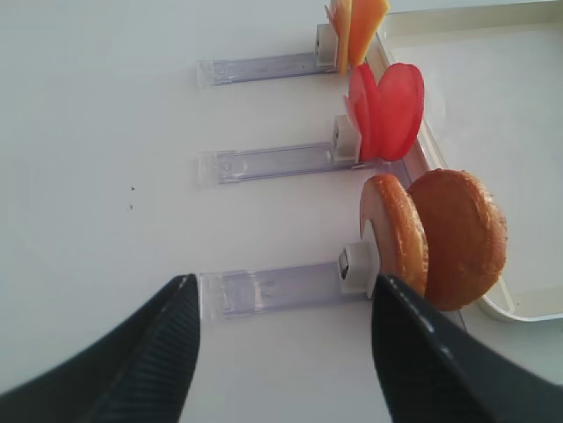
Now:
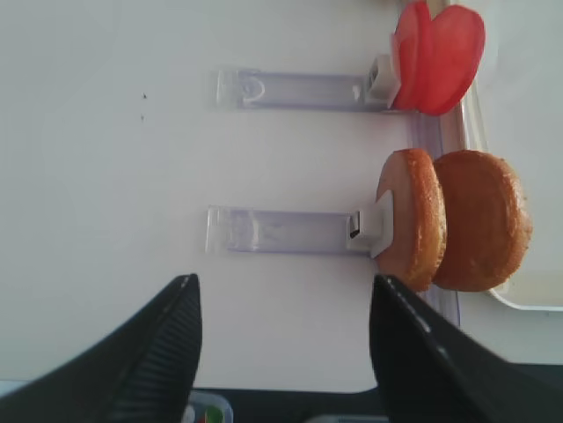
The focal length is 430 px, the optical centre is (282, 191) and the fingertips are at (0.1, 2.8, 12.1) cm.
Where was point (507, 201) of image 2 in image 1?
[474, 199]
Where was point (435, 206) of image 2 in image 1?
[407, 212]
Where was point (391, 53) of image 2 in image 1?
[348, 113]
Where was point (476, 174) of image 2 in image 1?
[442, 187]
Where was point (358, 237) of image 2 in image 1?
[349, 274]
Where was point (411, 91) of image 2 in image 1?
[371, 139]
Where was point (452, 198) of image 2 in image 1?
[428, 217]
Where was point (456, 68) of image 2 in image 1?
[406, 111]
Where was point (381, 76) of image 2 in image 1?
[342, 133]
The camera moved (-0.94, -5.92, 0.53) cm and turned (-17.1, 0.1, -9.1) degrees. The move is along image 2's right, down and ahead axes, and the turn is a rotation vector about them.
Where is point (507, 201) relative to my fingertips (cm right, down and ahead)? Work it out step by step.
In image 1: (474, 199)
Lens distortion: small
With the camera's turn undone = (474, 199) rotated by (17.1, -0.1, 9.1) degrees = (485, 100)
Disparity in y = 100 − 201 = -101 px
Pixels from centre = 100 − 191 = -91 px
Depth = (focal length × move down − pixels from centre × move ahead) / disparity = (430 × (-5.92) − (-91) × 0.53) / (-101) = (-2545.6 − (-48.23)) / (-101) = -2497.37 / (-101) = 24.7 cm
Right of the camera ≈ 12.7 cm
Down from the camera ≈ 0.6 cm
From the fingertips = (right, down, depth) − fingertips = (12.7, 0.6, 24.7) − (0.1, 2.8, 12.1) = (12.6, -2.2, 12.6) cm
Between the fingers? no
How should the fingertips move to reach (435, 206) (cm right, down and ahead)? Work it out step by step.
In image 1: (407, 212)
Lens distortion: small
With the camera's turn undone = (407, 212) rotated by (17.1, -0.1, 9.1) degrees = (415, 102)
Disparity in y = 102 − 206 = -104 px
Pixels from centre = 102 − 191 = -89 px
Depth = (focal length × move down − pixels from centre × move ahead) / disparity = (430 × (-5.92) − (-89) × 0.53) / (-104) = (-2545.6 − (-47.17)) / (-104) = -2498.43 / (-104) = 24.0 cm
Right of the camera = (x − centre x) × depth / focal length = (435 − 282) × 24.0 / 430 = 8.5 cm
Down from the camera = (y − centre y) × depth / focal length = (206 − 191) × 24.0 / 430 = 0.8 cm
From the fingertips = (right, down, depth) − fingertips = (8.5, 0.8, 24.0) − (0.1, 2.8, 12.1) = (8.4, -2.0, 11.9) cm
Between the fingers? no
